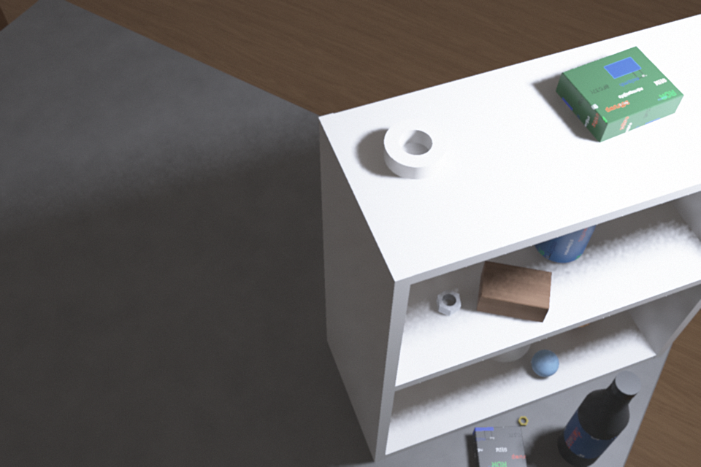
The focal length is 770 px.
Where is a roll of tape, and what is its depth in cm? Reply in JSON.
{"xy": [411, 162], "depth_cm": 71.5}
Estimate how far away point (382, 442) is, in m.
1.024
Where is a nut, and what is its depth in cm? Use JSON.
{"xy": [451, 297], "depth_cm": 93.0}
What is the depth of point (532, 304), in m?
0.892
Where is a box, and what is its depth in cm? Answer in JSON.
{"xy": [618, 93], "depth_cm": 75.4}
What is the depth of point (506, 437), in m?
1.081
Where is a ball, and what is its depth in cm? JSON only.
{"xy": [545, 363], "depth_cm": 111.6}
